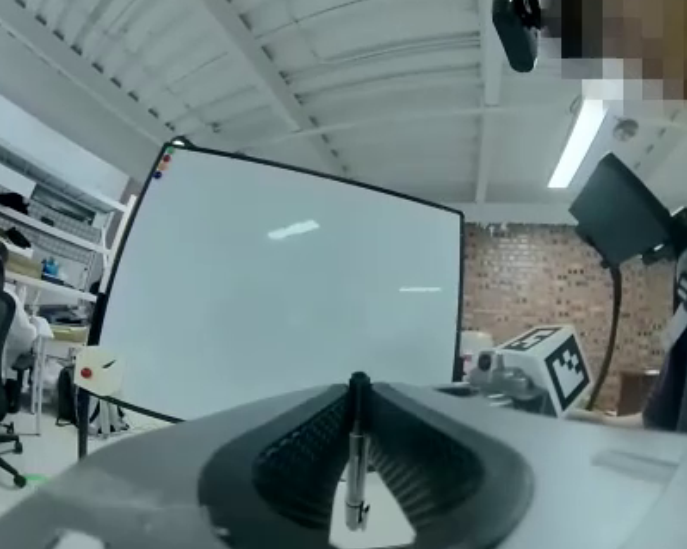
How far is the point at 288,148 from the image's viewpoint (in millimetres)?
2299

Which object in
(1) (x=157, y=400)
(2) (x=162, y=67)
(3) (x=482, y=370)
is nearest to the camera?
(3) (x=482, y=370)

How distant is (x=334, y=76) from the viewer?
1.535 m

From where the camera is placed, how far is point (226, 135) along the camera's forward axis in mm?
2274

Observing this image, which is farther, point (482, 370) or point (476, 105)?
point (476, 105)

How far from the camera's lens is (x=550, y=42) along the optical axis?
2.963ft

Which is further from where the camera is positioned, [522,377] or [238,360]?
[238,360]

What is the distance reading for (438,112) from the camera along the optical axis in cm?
151.6

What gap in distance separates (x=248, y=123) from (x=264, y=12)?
3.584ft

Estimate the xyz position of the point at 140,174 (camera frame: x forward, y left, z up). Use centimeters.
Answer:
(254.3, 247.8, 116.3)

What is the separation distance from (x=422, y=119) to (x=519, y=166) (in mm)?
1067

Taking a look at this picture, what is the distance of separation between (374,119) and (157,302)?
6.049 feet

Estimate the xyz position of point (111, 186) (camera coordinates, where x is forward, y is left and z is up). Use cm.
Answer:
(363.6, 424.8, 150.5)

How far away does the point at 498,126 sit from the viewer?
1.660 m

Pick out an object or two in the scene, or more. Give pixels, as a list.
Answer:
- marker (357, 458)

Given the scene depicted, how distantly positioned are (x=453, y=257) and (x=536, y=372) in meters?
0.772

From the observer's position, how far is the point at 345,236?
0.831 m

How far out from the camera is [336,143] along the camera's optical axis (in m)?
2.275
